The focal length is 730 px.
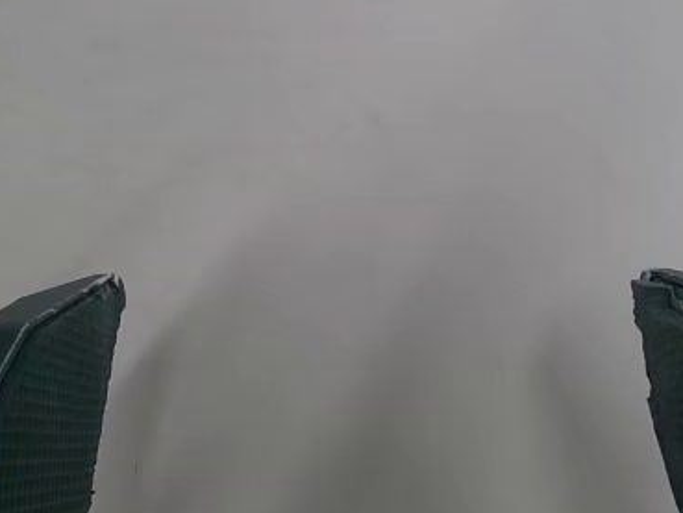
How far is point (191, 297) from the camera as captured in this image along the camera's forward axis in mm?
139

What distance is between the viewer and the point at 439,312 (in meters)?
0.142

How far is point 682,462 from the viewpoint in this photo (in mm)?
89

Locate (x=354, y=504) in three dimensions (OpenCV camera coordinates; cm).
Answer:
(0.2, 3.9, 11.8)

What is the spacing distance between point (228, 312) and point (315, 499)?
0.127 feet

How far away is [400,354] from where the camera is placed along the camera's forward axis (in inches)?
5.35

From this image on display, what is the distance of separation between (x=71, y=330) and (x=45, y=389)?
1.1 cm

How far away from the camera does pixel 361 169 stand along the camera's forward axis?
0.165m

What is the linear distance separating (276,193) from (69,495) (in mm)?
90

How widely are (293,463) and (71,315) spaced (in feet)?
0.169

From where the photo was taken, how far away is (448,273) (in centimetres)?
14.8

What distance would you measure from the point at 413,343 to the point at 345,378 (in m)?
0.015

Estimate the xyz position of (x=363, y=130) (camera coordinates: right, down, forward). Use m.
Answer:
(0.005, -0.030, 0.173)

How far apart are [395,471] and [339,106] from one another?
9.1 cm

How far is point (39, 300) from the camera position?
0.084 m

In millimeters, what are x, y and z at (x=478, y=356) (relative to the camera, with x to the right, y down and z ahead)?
(25, 18, 136)

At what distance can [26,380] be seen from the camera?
7.1 cm

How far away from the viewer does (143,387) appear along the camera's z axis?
0.415 feet
